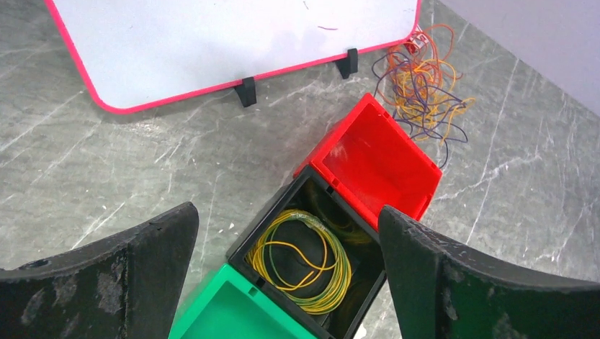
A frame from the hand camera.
[request] Distance from camera: which is greater, the spot at (467, 171) or the spot at (382, 213)?
[reply] spot at (467, 171)
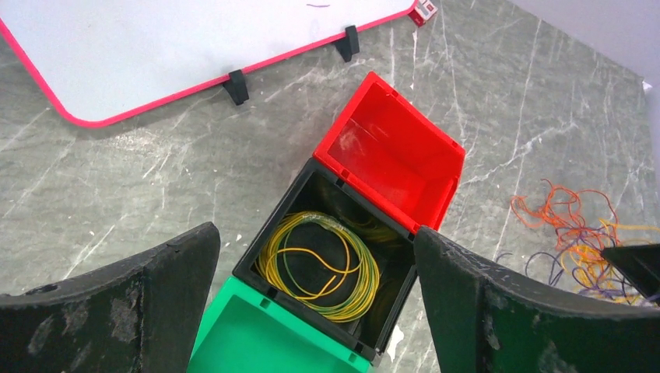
[request] Distance from camera: which is greater, the spot at (468, 181) or the spot at (179, 56)?
[reply] spot at (468, 181)
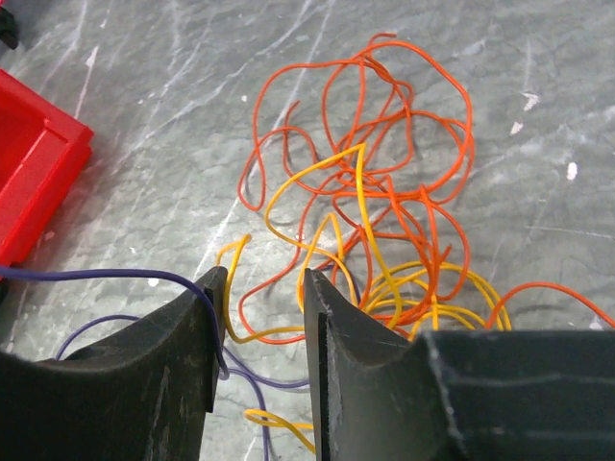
[request] Distance from camera: which is greater, the spot at (508, 207) or the spot at (223, 213)?
[reply] spot at (223, 213)
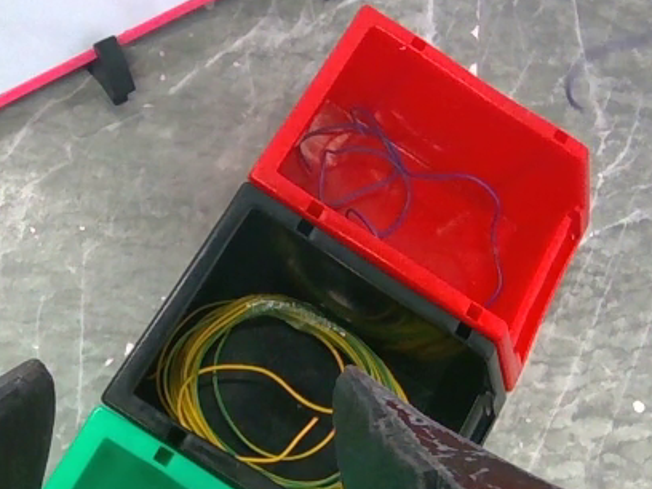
[request] Distance from camera: which is greater, the spot at (545, 477) or the spot at (296, 238)?
[reply] spot at (545, 477)
